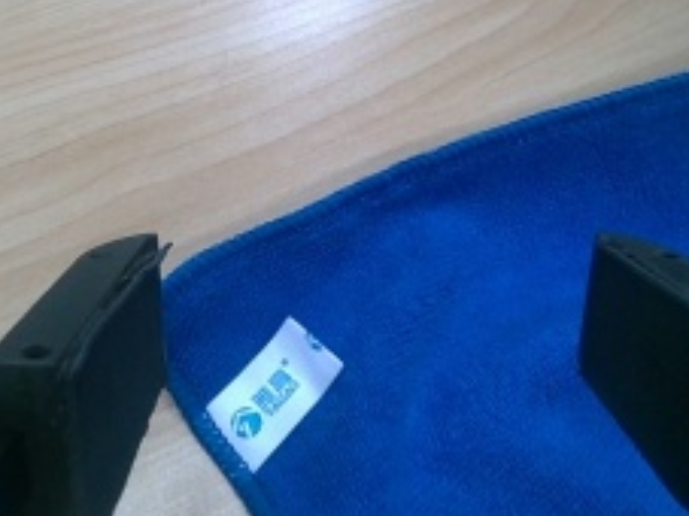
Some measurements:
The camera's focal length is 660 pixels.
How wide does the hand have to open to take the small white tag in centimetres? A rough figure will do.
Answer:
2 centimetres
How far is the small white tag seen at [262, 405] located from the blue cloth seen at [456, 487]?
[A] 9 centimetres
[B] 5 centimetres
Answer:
B
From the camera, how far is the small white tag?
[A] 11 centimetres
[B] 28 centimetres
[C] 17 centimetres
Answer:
C
